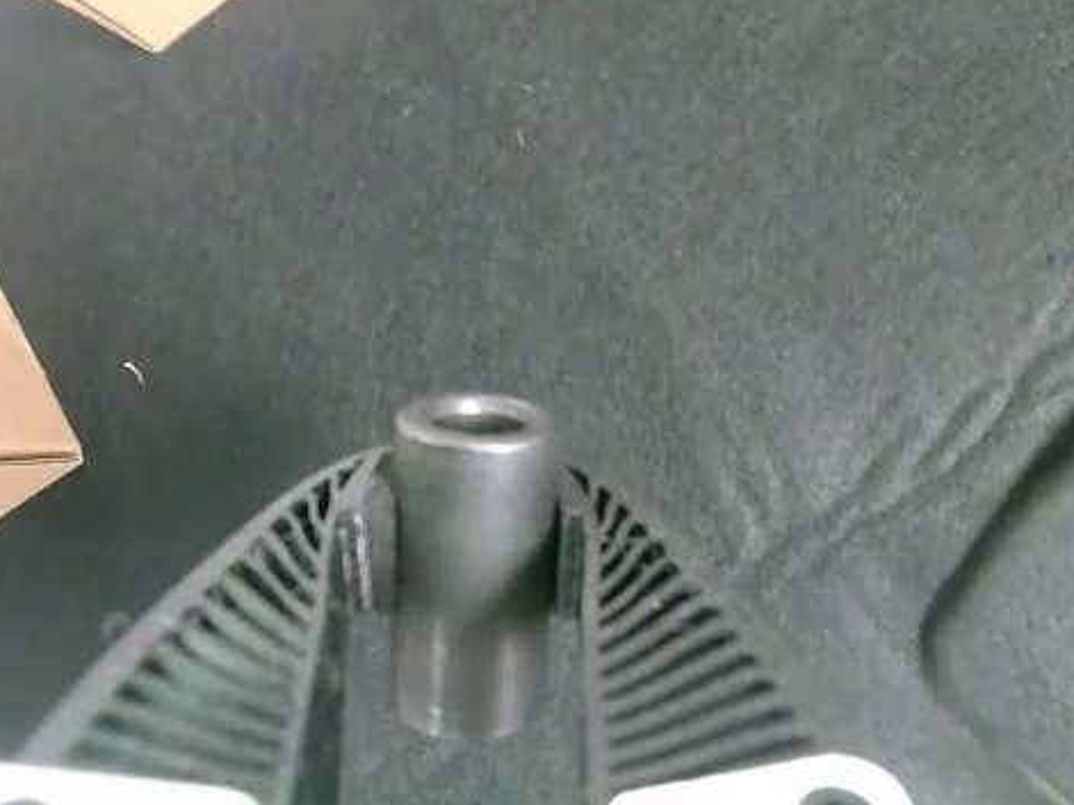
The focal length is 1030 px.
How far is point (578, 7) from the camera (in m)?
0.256
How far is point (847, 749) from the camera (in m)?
0.083
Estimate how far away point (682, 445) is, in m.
0.241
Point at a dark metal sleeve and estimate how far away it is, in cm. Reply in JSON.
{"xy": [477, 464], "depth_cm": 11.2}
